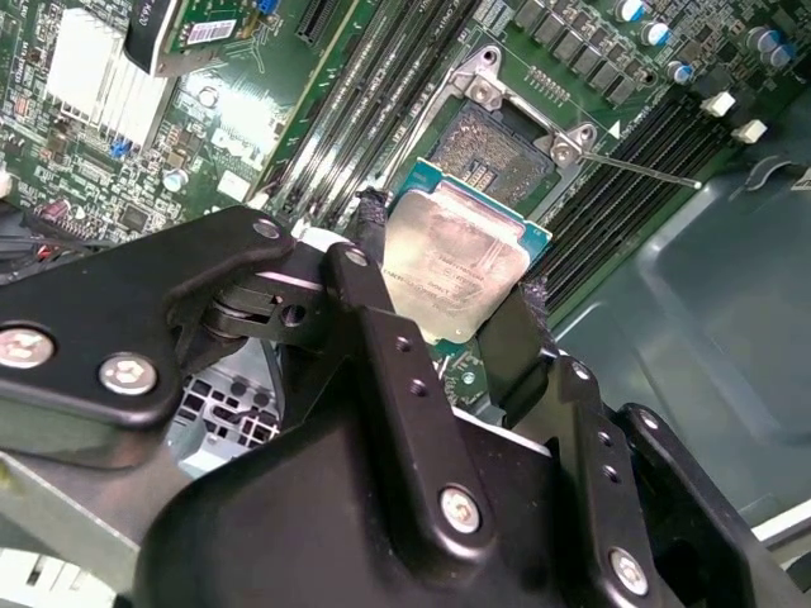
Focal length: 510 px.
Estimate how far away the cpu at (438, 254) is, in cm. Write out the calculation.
Real size ≈ 4.2 cm
Edges: (386, 224), (506, 295)
Size in pixels = √((506 − 386)² + (295 − 224)²) = 139 px
Depth = focal length × real size / size in pixels = 510 × 4.2 / 139 = 15.4 cm
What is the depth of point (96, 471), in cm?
5.9
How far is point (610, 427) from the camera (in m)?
0.099
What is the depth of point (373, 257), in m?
0.116
